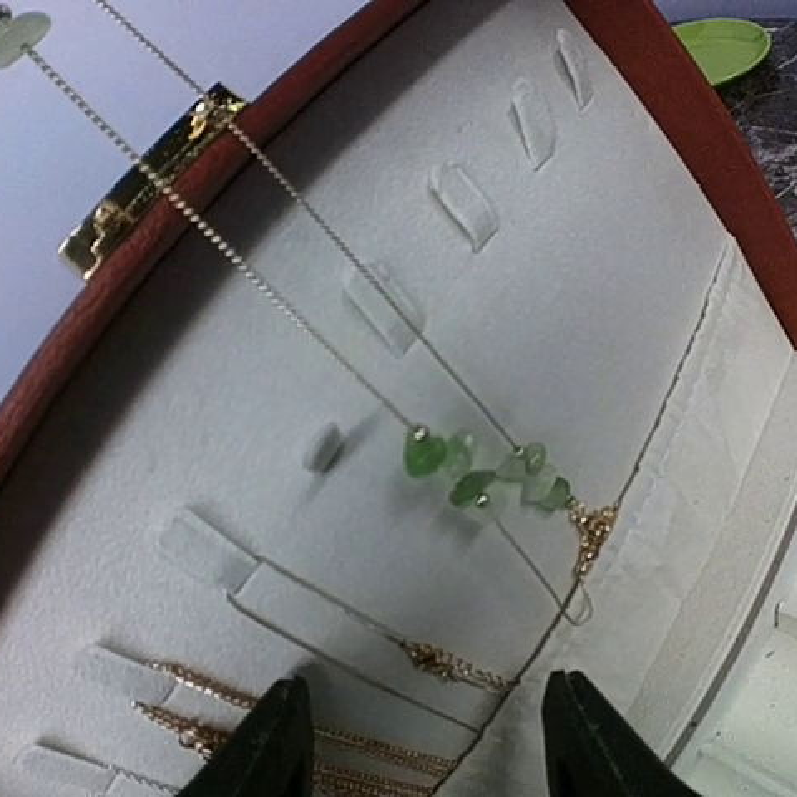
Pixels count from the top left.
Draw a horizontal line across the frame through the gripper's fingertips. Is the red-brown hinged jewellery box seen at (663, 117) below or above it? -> above
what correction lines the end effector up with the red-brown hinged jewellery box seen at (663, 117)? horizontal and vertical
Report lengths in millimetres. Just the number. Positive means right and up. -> +64, +104
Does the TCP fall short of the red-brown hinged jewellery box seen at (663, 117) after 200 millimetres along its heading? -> no
